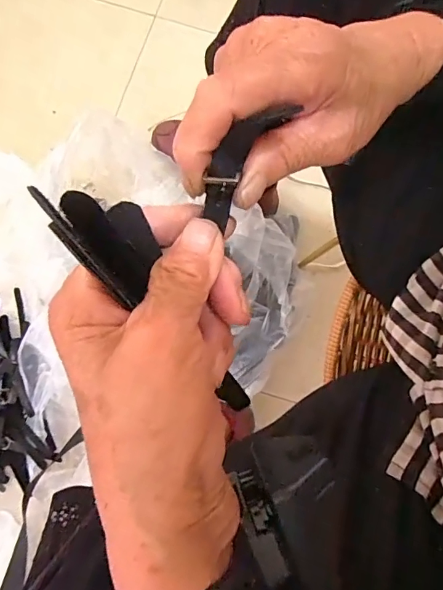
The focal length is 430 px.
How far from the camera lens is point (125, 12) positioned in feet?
2.555

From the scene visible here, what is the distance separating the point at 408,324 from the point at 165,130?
0.547 metres

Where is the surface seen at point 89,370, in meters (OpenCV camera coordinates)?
(-0.045, 0.025, 0.146)

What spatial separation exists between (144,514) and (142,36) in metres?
0.858

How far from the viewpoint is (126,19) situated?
0.776 m

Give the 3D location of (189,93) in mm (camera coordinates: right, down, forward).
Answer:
(-65, -401, 818)

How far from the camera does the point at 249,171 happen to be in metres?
0.175

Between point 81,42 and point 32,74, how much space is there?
0.109 meters

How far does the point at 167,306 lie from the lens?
0.149 meters

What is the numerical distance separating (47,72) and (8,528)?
0.743m

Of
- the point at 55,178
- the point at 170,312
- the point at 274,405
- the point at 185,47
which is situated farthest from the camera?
the point at 185,47

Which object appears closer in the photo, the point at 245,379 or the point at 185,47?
the point at 245,379

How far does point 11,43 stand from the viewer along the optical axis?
74.0 centimetres

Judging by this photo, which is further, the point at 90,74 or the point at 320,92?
the point at 90,74

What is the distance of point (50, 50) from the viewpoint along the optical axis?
747 millimetres

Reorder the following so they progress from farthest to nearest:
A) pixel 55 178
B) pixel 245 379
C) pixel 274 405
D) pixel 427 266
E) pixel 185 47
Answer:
pixel 185 47 → pixel 274 405 → pixel 245 379 → pixel 55 178 → pixel 427 266

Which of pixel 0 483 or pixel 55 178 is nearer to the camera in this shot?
pixel 55 178

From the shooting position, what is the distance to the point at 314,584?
27.3 cm

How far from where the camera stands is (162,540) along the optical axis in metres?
0.144

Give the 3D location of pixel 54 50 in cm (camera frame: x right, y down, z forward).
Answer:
(-31.0, -45.3, 74.8)

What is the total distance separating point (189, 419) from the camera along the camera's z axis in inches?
5.76

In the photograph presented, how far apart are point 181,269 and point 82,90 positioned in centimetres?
75.4
